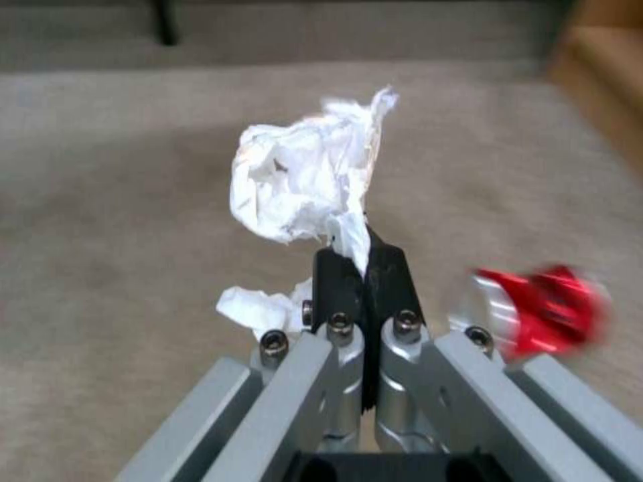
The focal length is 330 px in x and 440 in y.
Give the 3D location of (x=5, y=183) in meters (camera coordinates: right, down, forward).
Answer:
(-0.324, -0.044, 0.331)

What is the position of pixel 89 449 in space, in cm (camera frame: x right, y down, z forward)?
(-16.1, 10.8, 22.3)

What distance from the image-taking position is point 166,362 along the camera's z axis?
0.840 ft

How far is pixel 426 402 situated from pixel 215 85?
43.2cm

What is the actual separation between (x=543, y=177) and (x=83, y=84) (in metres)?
0.58

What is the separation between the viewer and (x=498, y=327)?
25.0 centimetres

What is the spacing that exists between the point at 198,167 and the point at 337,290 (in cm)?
29.6

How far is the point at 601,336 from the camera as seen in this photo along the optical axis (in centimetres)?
29.7

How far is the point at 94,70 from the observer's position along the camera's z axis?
43.2 centimetres

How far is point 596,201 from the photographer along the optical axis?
1.264 ft

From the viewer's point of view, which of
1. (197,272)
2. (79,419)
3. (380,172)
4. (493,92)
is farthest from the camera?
(493,92)

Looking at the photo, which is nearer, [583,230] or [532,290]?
[532,290]

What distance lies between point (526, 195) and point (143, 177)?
431 mm

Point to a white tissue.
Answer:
(309, 174)

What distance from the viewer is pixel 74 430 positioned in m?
0.23

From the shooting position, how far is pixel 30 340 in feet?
0.85

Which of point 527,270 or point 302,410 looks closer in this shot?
point 302,410

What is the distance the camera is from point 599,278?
32.9cm
